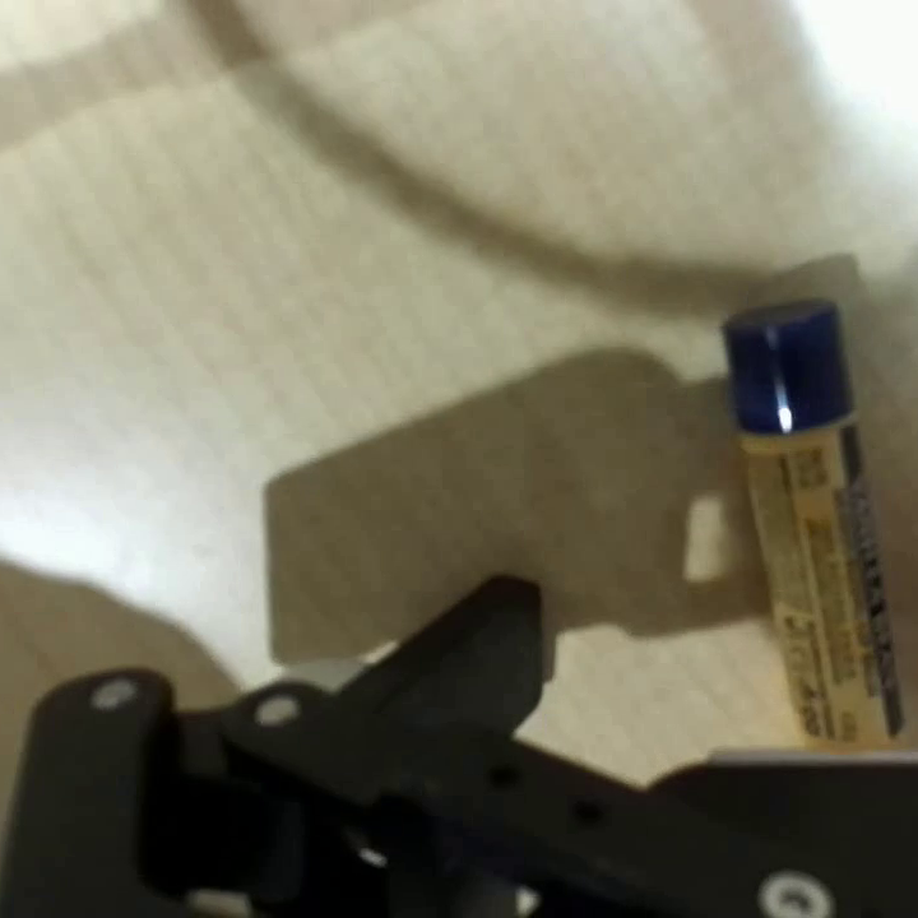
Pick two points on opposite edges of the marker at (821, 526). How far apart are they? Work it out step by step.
Physical size ≈ 1.5 cm
Edges: (758, 538), (872, 518)
Apparent size = √((872 - 758)² + (538 - 518)²) = 116 px
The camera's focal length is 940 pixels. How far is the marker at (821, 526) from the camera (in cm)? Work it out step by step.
Depth = focal length × physical size / apparent size = 940 × 1.5 / 116 = 12.2 cm
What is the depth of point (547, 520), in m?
0.14
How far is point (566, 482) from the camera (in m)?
0.14
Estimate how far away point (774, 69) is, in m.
0.12
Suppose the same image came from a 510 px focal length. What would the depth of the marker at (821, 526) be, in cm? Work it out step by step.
Depth = focal length × physical size / apparent size = 510 × 1.5 / 116 = 6.6 cm
